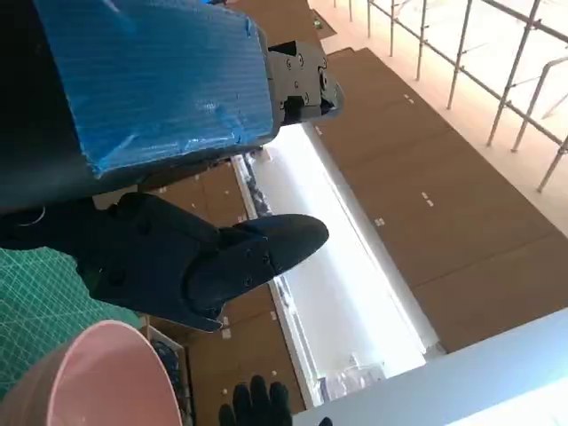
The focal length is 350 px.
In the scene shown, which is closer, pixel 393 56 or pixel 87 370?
pixel 87 370

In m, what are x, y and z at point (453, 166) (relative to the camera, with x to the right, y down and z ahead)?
(1.091, -0.313, 2.219)

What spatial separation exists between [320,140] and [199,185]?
3.365 ft

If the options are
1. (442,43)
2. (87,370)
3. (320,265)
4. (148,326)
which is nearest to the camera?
(87,370)

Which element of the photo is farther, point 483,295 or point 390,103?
point 390,103

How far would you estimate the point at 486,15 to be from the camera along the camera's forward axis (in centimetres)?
282.0

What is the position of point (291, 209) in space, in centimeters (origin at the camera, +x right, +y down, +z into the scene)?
(6.7, -4.8, 269.5)

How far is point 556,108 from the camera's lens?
251.1 cm

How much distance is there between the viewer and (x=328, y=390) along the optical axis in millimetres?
1763

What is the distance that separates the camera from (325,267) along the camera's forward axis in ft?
7.328

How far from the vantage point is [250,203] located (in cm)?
252.6

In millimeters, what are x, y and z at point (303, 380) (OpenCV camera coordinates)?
(99, 808, 1697)

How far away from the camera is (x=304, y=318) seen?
2.048 m

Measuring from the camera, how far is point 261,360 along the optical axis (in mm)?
1790

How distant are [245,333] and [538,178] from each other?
7.325ft

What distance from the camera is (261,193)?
2886 mm

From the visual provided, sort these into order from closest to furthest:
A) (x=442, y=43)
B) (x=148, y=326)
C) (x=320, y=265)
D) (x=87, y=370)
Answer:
1. (x=87, y=370)
2. (x=148, y=326)
3. (x=320, y=265)
4. (x=442, y=43)

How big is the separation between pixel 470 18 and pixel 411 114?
1172 mm

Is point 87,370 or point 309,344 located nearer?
point 87,370

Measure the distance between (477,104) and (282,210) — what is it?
1913 millimetres

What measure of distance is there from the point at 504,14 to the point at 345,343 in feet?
9.071

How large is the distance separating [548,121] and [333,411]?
8.990 feet

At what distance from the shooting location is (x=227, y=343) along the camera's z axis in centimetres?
188.7
